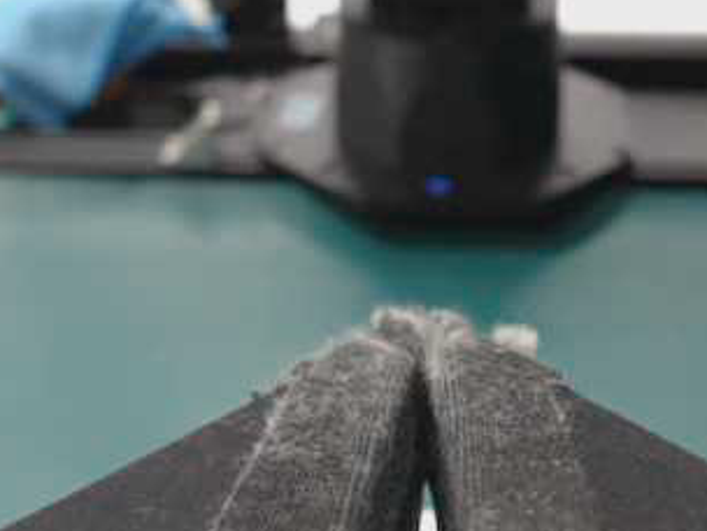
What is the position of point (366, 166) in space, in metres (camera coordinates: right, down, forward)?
(0.007, -0.054, 0.824)

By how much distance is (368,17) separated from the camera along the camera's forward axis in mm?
790

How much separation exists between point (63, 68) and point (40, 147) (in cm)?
5.2

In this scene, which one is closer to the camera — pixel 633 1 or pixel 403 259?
pixel 403 259

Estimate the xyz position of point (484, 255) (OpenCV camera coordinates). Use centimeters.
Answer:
(6.9, -0.6, 79.1)

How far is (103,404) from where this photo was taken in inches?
26.46

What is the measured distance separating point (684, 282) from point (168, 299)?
0.855ft

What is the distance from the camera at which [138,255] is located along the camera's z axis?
792mm

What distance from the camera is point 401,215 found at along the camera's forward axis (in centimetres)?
80.5

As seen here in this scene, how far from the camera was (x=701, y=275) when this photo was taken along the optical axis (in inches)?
30.28

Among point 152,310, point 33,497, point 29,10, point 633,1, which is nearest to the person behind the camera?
point 33,497

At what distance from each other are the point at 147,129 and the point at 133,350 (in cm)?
23.9

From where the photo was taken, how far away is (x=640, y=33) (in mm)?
1025

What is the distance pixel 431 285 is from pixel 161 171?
0.631 ft

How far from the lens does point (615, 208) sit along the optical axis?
840 millimetres

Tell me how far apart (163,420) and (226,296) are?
0.109 meters

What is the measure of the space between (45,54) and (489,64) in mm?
280

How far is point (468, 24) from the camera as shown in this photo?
2.544 ft

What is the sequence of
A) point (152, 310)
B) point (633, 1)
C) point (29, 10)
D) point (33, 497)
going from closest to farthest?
1. point (33, 497)
2. point (152, 310)
3. point (29, 10)
4. point (633, 1)

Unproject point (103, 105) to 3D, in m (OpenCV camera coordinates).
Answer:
(-0.154, -0.098, 0.949)

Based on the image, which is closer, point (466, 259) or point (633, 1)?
point (466, 259)

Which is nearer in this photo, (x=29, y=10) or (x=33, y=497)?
(x=33, y=497)

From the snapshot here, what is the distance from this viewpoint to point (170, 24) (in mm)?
966
